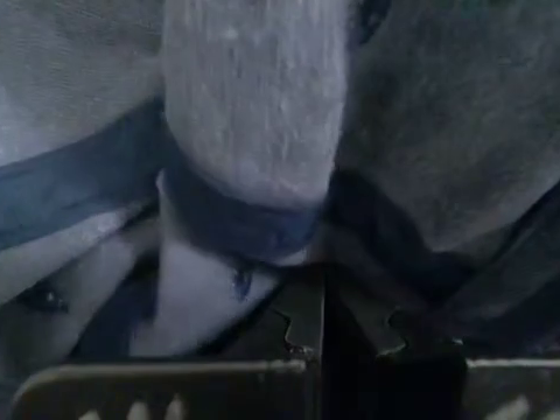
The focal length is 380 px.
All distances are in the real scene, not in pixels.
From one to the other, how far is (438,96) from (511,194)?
29mm

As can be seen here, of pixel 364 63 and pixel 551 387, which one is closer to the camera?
pixel 551 387

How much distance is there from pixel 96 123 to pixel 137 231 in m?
0.03

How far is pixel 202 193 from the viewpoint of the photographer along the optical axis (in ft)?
0.29

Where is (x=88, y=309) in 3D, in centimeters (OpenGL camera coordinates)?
(-5.0, -2.6, -10.0)

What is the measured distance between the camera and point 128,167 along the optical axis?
0.10 m

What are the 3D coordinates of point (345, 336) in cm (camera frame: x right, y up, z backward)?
(1.3, -2.6, -7.6)

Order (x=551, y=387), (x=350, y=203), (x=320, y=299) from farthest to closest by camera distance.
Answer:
(x=350, y=203), (x=320, y=299), (x=551, y=387)

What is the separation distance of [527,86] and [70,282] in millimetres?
120

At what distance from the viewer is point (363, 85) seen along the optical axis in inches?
3.66

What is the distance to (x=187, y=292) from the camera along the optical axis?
3.66 inches

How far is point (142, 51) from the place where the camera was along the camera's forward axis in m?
0.09

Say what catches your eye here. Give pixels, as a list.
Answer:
- dark blue hat band [249, 228]

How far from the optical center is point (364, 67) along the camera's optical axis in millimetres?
91

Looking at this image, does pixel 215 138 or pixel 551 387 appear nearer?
pixel 551 387

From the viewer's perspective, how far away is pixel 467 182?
0.09 m

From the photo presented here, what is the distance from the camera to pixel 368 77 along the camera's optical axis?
0.302 feet

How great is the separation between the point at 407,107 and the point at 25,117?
0.305 ft
